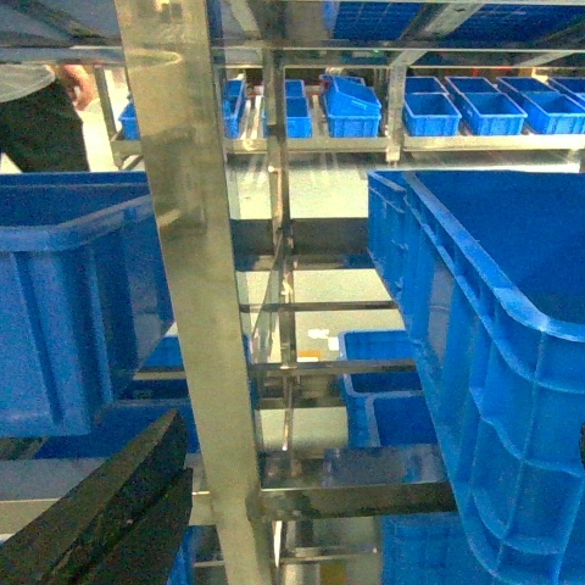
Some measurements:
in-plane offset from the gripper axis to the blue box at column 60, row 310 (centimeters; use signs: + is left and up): 22.3, -11.9
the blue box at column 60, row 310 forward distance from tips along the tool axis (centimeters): 24.0
